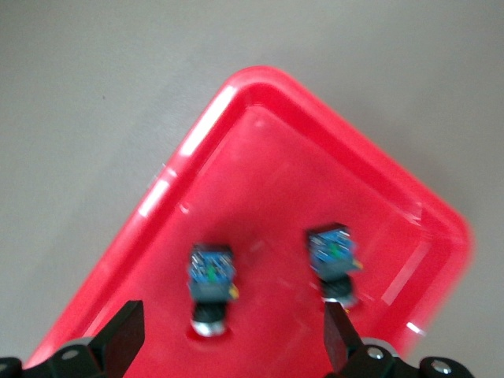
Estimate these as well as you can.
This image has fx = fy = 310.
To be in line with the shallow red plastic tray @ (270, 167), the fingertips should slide 24 mm to the right.
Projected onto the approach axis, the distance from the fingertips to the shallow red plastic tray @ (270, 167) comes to 110 mm.
